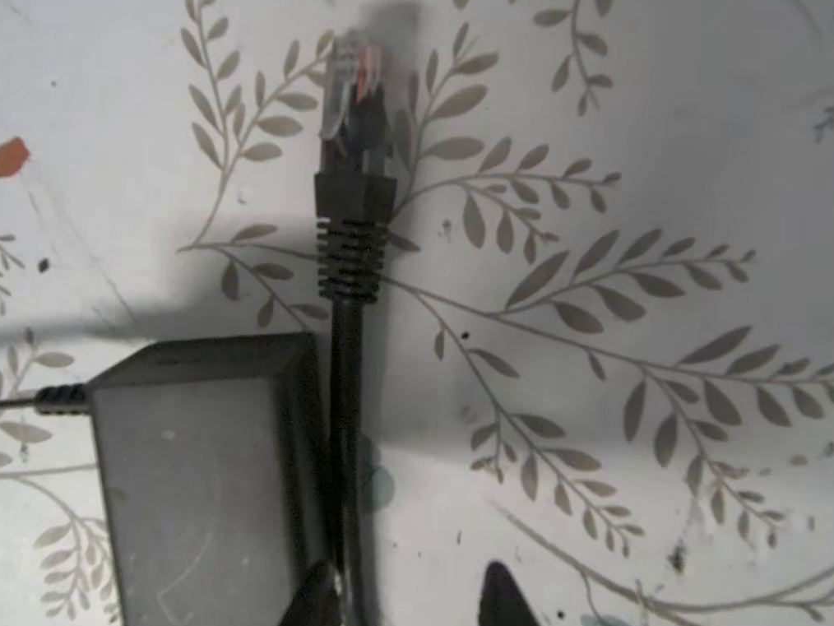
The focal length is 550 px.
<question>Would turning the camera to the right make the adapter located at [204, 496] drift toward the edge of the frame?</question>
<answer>Yes.</answer>
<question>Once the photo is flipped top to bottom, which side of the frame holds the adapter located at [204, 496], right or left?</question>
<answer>Left.</answer>
